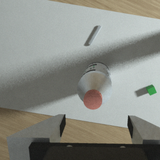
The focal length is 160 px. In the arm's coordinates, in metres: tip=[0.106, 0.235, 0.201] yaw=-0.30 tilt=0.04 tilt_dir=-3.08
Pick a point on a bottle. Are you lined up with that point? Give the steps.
Bottle: pixel (95, 85)
Spot straight below the gripper: (100, 81)
Offset right in the image ≈ -0.007 m
Offset up in the image ≈ -0.004 m
Image right, in the arm's axes = (cos(yaw), sin(yaw)) = (cos(-0.30), sin(-0.30)) = (0.955, -0.296)
Image up, in the arm's axes = (-sin(yaw), cos(yaw)) = (0.296, 0.955)
Move = offset right × image right + offset up × image up = -0.007 × (0.955, -0.296) + (-0.004) × (0.296, 0.955) = (-0.008, -0.002) m
Goal = tip + move = (0.106, 0.235) + (-0.008, -0.002) = (0.098, 0.233) m
Distance to move = √((-0.008)² + (-0.002)²) = 0.008 m
Lined up (within 0.02 m)? 0.008 < 0.02, so yes
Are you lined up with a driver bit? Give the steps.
Driver bit: pixel (95, 35)
Spot straight below the gripper: (100, 81)
Offset right in the image ≈ -0.017 m
Offset up in the image ≈ 0.078 m
Image right, in the arm's axes = (cos(yaw), sin(yaw)) = (cos(-0.30), sin(-0.30)) = (0.955, -0.296)
Image up, in the arm's axes = (-sin(yaw), cos(yaw)) = (0.296, 0.955)
Move = offset right × image right + offset up × image up = -0.017 × (0.955, -0.296) + 0.078 × (0.296, 0.955) = (0.007, 0.080) m
Goal = tip + move = (0.106, 0.235) + (0.007, 0.080) = (0.113, 0.315) m
Distance to move = √(0.007² + 0.080²) = 0.080 m
Lined up (within 0.02 m)? 0.080 ≥ 0.02, so no
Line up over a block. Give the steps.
Block: pixel (151, 89)
Spot straight below the gripper: (100, 81)
Offset right in the image ≈ 0.129 m
Offset up in the image ≈ -0.052 m
Image right, in the arm's axes = (cos(yaw), sin(yaw)) = (cos(-0.30), sin(-0.30)) = (0.955, -0.296)
Image up, in the arm's axes = (-sin(yaw), cos(yaw)) = (0.296, 0.955)
Move = offset right × image right + offset up × image up = 0.129 × (0.955, -0.296) + (-0.052) × (0.296, 0.955) = (0.108, -0.088) m
Goal = tip + move = (0.106, 0.235) + (0.108, -0.088) = (0.214, 0.147) m
Distance to move = √(0.108² + (-0.088)²) = 0.139 m
Already lined up (within 0.02 m)? 0.139 ≥ 0.02, so no
